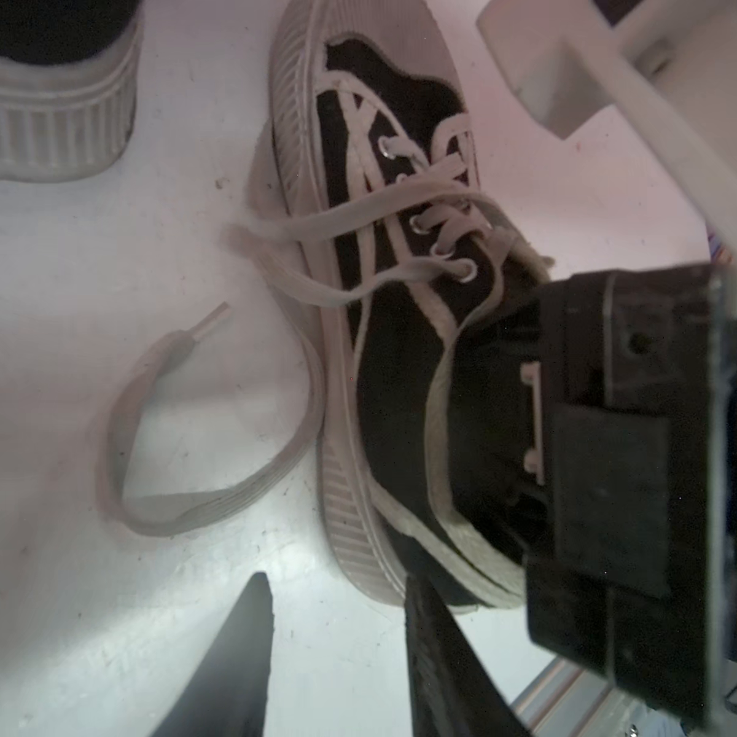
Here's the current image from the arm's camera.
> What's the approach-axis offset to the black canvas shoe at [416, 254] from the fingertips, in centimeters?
8 cm
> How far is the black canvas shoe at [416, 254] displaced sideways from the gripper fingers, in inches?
1 in right
